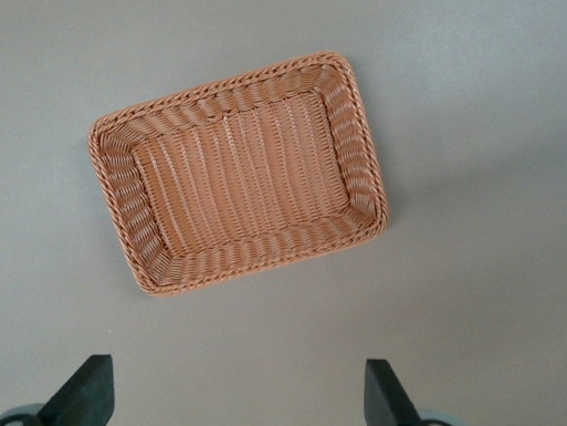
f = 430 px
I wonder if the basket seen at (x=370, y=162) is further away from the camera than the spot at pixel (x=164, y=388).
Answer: Nope.
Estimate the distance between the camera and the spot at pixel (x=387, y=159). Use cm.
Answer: Approx. 61 centimeters.
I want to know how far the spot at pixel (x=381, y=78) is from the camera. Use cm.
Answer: Approx. 59 centimeters.
